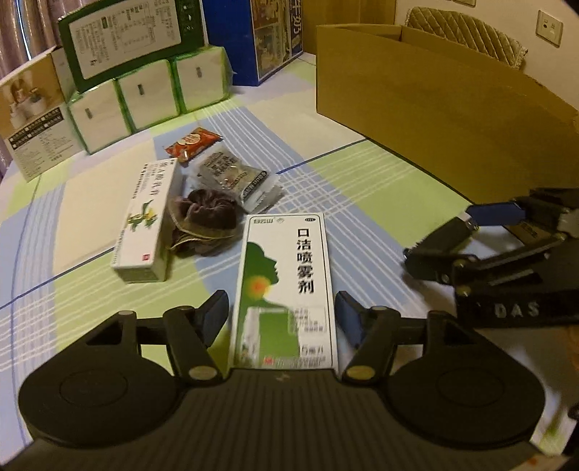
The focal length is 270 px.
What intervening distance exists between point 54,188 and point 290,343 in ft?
1.251

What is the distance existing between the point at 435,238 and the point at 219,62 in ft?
1.233

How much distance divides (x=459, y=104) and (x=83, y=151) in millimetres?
504

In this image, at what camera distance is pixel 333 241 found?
212 mm

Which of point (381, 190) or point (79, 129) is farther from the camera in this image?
point (79, 129)

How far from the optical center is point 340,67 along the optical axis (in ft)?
0.898

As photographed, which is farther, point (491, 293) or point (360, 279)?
point (360, 279)

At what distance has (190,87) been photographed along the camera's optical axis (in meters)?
0.352

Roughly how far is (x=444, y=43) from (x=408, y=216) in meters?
0.327

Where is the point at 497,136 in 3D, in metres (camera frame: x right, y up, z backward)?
(0.189, 0.082, -0.171)

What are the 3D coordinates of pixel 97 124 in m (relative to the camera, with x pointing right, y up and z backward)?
(-0.268, 0.152, -0.303)

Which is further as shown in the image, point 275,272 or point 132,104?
point 132,104

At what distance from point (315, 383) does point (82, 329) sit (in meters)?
0.201

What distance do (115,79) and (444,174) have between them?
16.90 inches

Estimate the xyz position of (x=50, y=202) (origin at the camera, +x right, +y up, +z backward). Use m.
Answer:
(-0.311, 0.037, -0.262)

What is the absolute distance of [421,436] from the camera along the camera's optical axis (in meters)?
0.036

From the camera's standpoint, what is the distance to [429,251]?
152 mm

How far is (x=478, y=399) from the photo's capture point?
0.040m

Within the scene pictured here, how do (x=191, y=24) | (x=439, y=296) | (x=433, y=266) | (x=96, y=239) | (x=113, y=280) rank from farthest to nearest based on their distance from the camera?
(x=191, y=24)
(x=96, y=239)
(x=113, y=280)
(x=439, y=296)
(x=433, y=266)

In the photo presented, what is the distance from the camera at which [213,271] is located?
7.80 inches

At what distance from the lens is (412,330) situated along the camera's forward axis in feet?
0.278

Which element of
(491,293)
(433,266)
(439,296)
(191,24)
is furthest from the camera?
(191,24)

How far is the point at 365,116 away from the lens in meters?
0.291
